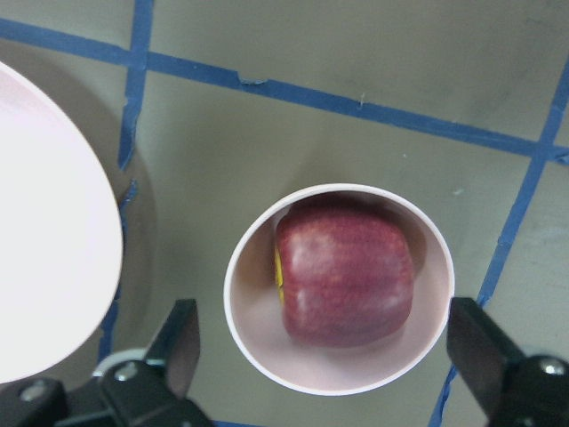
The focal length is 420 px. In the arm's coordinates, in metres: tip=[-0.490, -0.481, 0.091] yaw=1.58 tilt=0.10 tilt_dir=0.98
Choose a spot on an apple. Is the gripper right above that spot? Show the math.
Apple: pixel (344, 261)
Where the gripper would land: (310, 269)
Offset right in the image ≈ 0.016 m
Offset up in the image ≈ 0.003 m
Image right, in the arm's axes = (cos(yaw), sin(yaw)) = (cos(1.58), sin(1.58)) = (-0.009, 1.000)
Image up, in the arm's axes = (-sin(yaw), cos(yaw)) = (-1.000, -0.009)
Move = offset right × image right + offset up × image up = 0.016 × (-0.009, 1.000) + 0.003 × (-1.000, -0.009) = (-0.003, 0.016) m
New position = tip + move = (-0.490, -0.481) + (-0.003, 0.016) = (-0.493, -0.465) m
Distance to move = √((-0.003)² + 0.016²) = 0.016 m
Lined up (within 0.02 m)? 0.016 < 0.02, so yes
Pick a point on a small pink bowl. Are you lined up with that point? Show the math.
Small pink bowl: pixel (321, 371)
Where the gripper would land: (310, 269)
Offset right in the image ≈ 0.007 m
Offset up in the image ≈ -0.073 m
Image right, in the arm's axes = (cos(yaw), sin(yaw)) = (cos(1.58), sin(1.58)) = (-0.009, 1.000)
Image up, in the arm's axes = (-sin(yaw), cos(yaw)) = (-1.000, -0.009)
Move = offset right × image right + offset up × image up = 0.007 × (-0.009, 1.000) + (-0.073) × (-1.000, -0.009) = (0.073, 0.008) m
New position = tip + move = (-0.490, -0.481) + (0.073, 0.008) = (-0.417, -0.473) m
Distance to move = √(0.073² + 0.008²) = 0.073 m
Lined up (within 0.02 m)? 0.073 ≥ 0.02, so no
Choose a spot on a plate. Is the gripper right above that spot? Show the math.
Plate: pixel (60, 220)
Where the gripper would land: (310, 269)
Offset right in the image ≈ -0.141 m
Offset up in the image ≈ 0.014 m
Image right, in the arm's axes = (cos(yaw), sin(yaw)) = (cos(1.58), sin(1.58)) = (-0.009, 1.000)
Image up, in the arm's axes = (-sin(yaw), cos(yaw)) = (-1.000, -0.009)
Move = offset right × image right + offset up × image up = -0.141 × (-0.009, 1.000) + 0.014 × (-1.000, -0.009) = (-0.013, -0.141) m
New position = tip + move = (-0.490, -0.481) + (-0.013, -0.141) = (-0.503, -0.622) m
Distance to move = √((-0.013)² + (-0.141)²) = 0.142 m
Lined up (within 0.02 m)? 0.142 ≥ 0.02, so no
